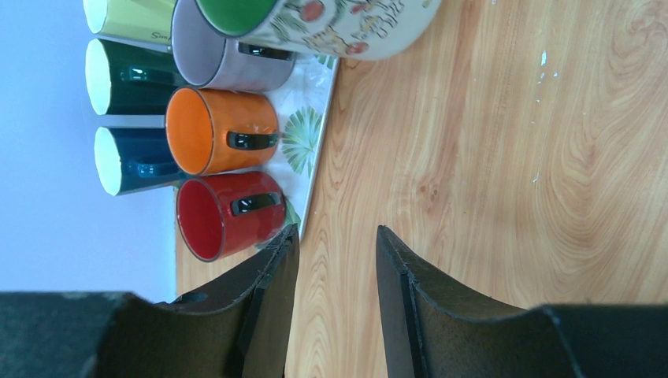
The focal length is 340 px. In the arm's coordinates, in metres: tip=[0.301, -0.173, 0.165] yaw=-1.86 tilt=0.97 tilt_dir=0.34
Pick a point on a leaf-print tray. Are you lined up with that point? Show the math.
Leaf-print tray: at (300, 100)
Spot straight below the gripper: (465, 193)
Error right in the picture: about -0.171 m
Error up in the picture: about 0.079 m
Picture right, in the arm's axes = (cos(yaw), sin(yaw)) = (cos(-1.86), sin(-1.86)) = (-0.285, -0.958)
Picture up, in the arm's axes = (-sin(yaw), cos(yaw)) = (0.958, -0.285)
Move = error right * picture right + error up * picture up = -0.171 * (-0.285, -0.958) + 0.079 * (0.958, -0.285) = (0.124, 0.141) m
Target = tip + move = (0.301, -0.173) + (0.124, 0.141) = (0.425, -0.032) m
Length of the move = sqrt(0.124^2 + 0.141^2) = 0.188 m
Lined up (within 0.02 m)? 0.188 >= 0.02, so no
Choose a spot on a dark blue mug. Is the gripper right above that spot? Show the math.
Dark blue mug: at (135, 163)
Spot straight below the gripper: (465, 193)
Error right in the picture: about -0.327 m
Error up in the picture: about 0.010 m
Picture right, in the arm's axes = (cos(yaw), sin(yaw)) = (cos(-1.86), sin(-1.86)) = (-0.285, -0.958)
Picture up, in the arm's axes = (-sin(yaw), cos(yaw)) = (0.958, -0.285)
Move = error right * picture right + error up * picture up = -0.327 * (-0.285, -0.958) + 0.010 * (0.958, -0.285) = (0.103, 0.310) m
Target = tip + move = (0.301, -0.173) + (0.103, 0.310) = (0.404, 0.137) m
Length of the move = sqrt(0.103^2 + 0.310^2) = 0.327 m
Lined up (within 0.02 m)? 0.327 >= 0.02, so no
